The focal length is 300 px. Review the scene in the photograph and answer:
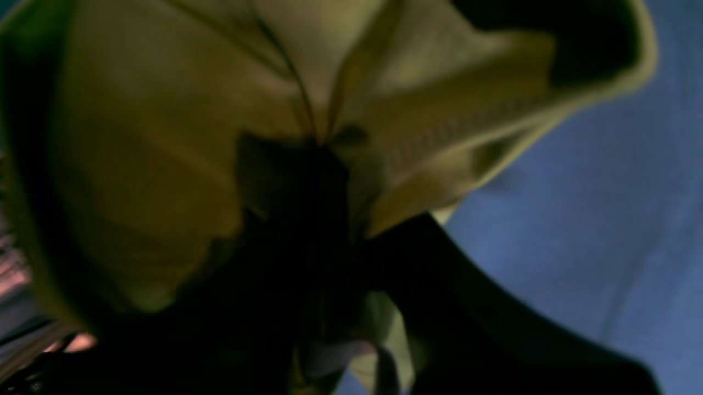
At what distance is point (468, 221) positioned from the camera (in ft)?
0.39

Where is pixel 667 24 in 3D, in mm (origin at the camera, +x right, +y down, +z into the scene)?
(85, -47, 79)

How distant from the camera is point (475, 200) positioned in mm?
114

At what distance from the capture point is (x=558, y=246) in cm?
10.9

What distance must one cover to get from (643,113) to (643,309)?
69mm

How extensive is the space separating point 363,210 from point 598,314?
0.10m

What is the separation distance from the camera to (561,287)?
113 millimetres

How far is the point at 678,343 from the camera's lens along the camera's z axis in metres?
0.10

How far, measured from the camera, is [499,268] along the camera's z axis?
0.12 meters

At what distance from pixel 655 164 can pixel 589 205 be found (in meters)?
0.02

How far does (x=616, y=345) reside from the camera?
113 mm

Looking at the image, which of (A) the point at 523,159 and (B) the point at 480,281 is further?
(A) the point at 523,159

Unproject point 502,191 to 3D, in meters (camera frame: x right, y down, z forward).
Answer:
(0.055, -0.003, 0.110)

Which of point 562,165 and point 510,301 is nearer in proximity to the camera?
point 510,301

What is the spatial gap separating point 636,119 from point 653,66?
15 millimetres

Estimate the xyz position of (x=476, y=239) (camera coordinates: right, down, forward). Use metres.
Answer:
(0.049, 0.016, 0.119)

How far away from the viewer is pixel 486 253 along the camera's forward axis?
0.12m

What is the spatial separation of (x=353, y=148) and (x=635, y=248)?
100 mm

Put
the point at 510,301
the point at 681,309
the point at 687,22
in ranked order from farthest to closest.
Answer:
the point at 681,309
the point at 687,22
the point at 510,301

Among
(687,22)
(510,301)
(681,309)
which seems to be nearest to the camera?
(510,301)

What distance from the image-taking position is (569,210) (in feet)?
0.34

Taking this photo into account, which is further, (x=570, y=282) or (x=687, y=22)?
(x=570, y=282)

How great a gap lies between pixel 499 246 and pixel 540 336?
72mm
